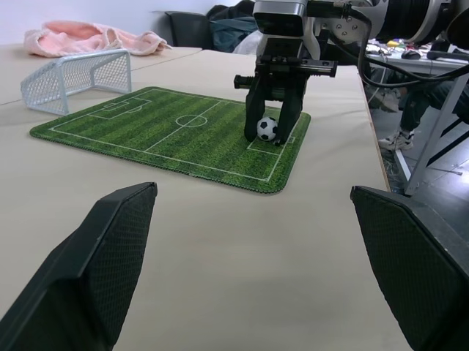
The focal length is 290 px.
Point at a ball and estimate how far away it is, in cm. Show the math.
Position in the image: (267, 129)
Endpoints: (264, 140), (268, 117)
Size in pixels = √((268 - 264)² + (140 - 117)²) = 23 px
Actual size ≈ 2.1 cm
Depth = focal length × actual size / size in pixels = 290 × 2.1 / 23 = 26.5 cm
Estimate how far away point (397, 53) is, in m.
1.36
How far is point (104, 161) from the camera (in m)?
0.22
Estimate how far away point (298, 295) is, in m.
0.12
